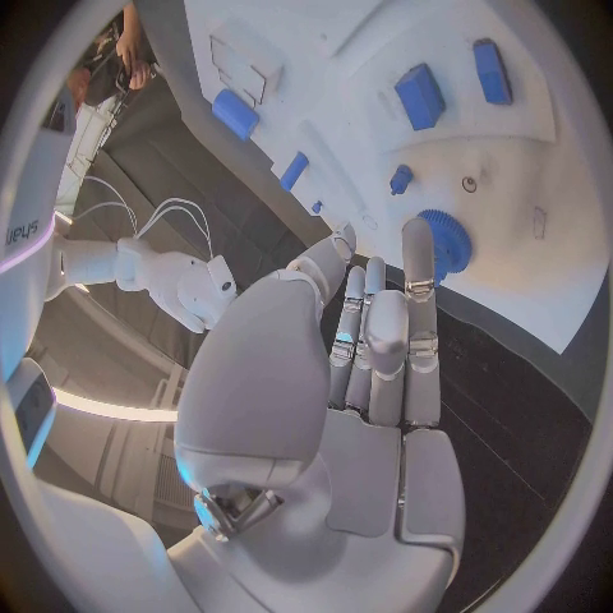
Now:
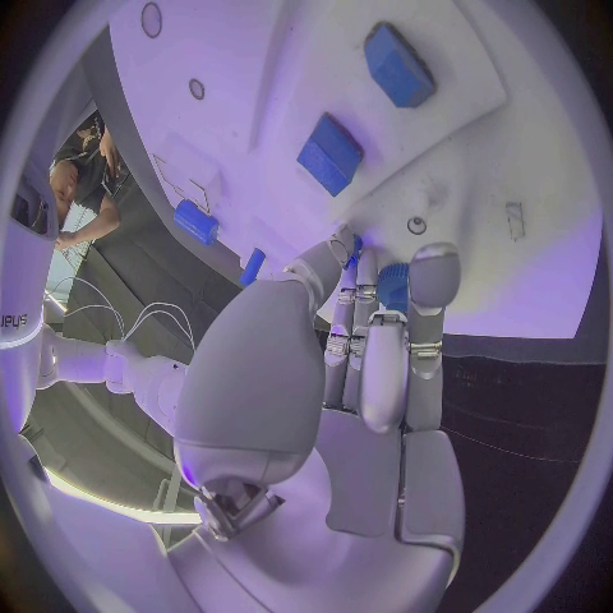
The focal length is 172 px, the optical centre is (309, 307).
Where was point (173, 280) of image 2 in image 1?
[185, 181]
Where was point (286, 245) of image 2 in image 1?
[335, 158]
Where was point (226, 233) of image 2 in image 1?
[266, 132]
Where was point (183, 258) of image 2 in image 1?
[197, 159]
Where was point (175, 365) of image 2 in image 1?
[193, 261]
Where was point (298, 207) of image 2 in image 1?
[363, 125]
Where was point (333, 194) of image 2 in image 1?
[415, 128]
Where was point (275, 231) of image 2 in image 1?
[327, 141]
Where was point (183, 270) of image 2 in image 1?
[197, 171]
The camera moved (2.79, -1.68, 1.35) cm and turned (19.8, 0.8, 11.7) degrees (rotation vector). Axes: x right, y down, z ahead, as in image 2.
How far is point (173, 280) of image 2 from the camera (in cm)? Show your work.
Same point in image 1: (185, 181)
Lens distortion: too large to triangulate
Depth by eye ≈ 104.6 cm
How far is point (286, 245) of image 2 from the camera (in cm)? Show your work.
Same point in image 1: (335, 158)
Lens distortion: too large to triangulate
Depth by eye ≈ 17.3 cm
